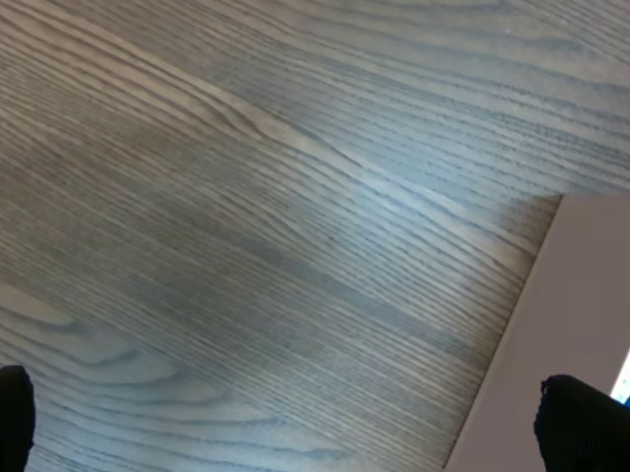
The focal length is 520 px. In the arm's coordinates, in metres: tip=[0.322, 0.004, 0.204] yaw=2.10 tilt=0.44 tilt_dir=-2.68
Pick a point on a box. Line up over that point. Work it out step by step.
Box: at (618, 236)
Where the gripper would land: (277, 262)
Error right in the picture ≈ 0.160 m
Error up in the picture ≈ 0.021 m
Picture right, in the arm's axes = (cos(yaw), sin(yaw)) = (cos(2.10), sin(2.10)) = (-0.505, 0.863)
Picture up, in the arm's axes = (-sin(yaw), cos(yaw)) = (-0.863, -0.505)
Move = error right × picture right + error up × picture up = 0.160 × (-0.505, 0.863) + 0.021 × (-0.863, -0.505) = (-0.099, 0.127) m
Target = tip + move = (0.322, 0.004) + (-0.099, 0.127) = (0.223, 0.131) m
Distance to move = √((-0.099)² + 0.127²) = 0.161 m
Lined up to begin with (within 0.02 m)? 0.161 ≥ 0.02, so no
